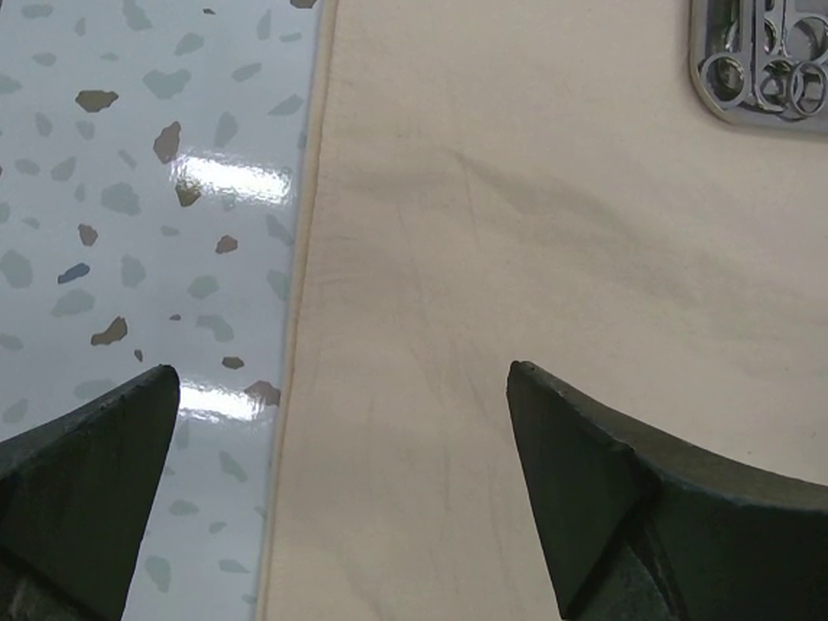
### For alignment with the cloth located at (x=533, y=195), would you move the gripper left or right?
Right, judging by the image.

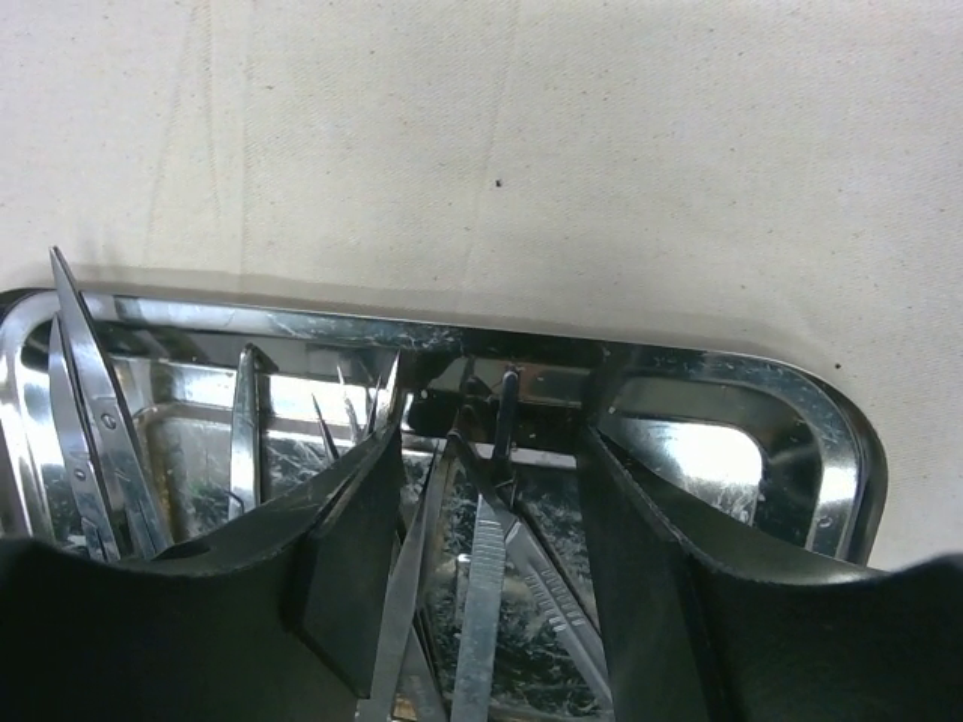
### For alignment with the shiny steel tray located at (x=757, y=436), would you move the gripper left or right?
Right, judging by the image.

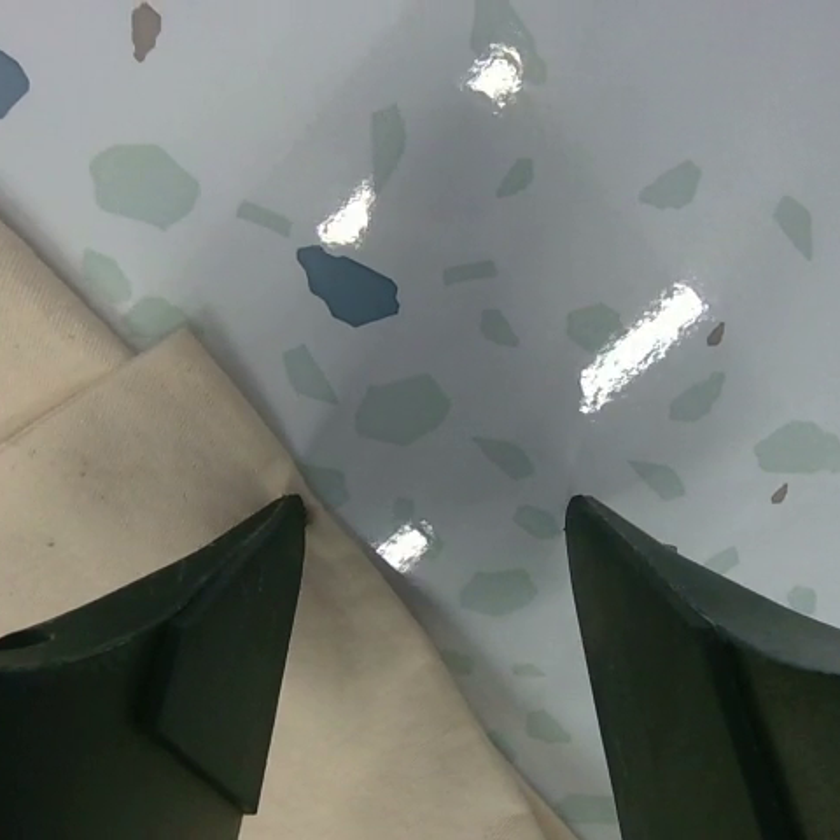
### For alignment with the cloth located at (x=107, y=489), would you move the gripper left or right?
Left, judging by the image.

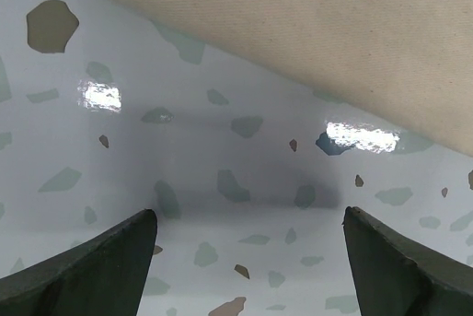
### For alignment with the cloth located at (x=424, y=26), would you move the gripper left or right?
Right, judging by the image.

